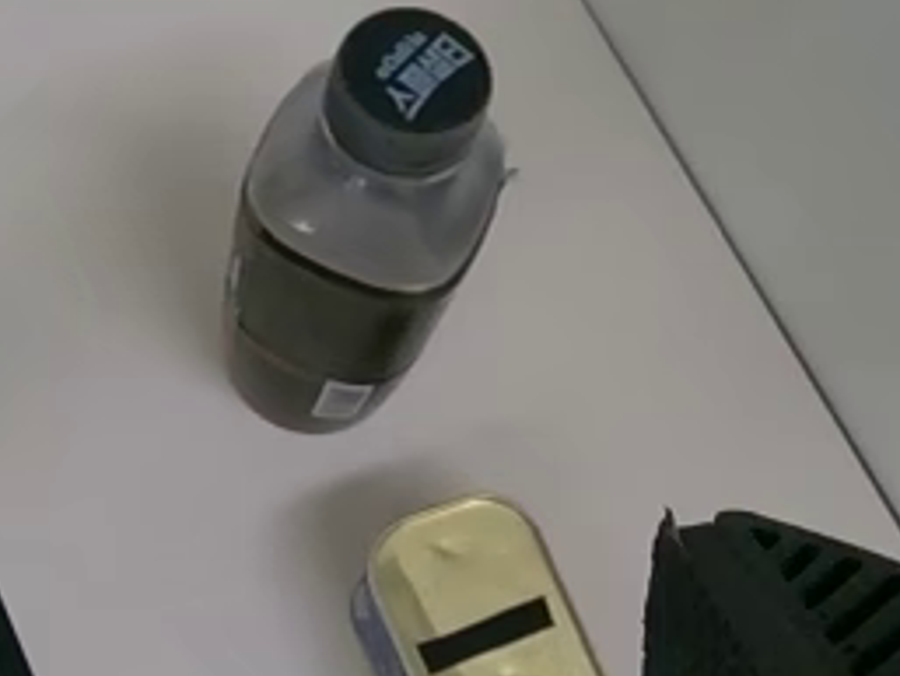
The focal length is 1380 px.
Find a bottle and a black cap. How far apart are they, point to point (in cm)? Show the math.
Bottle: at (379, 169), depth ~ 34.0 cm
Black cap: at (407, 82), depth ~ 33.2 cm
Gap in the image plane ~ 2.0 cm
Depth gap = 34.0 - 33.2 = 0.8 cm
Distance = sqrt(gap in the image plane**2 + depth gap**2) = sqrt(2.0**2 + 0.8**2) = 2.2 cm
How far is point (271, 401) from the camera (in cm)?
45.6
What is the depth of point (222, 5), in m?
0.534
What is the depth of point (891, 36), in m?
0.423
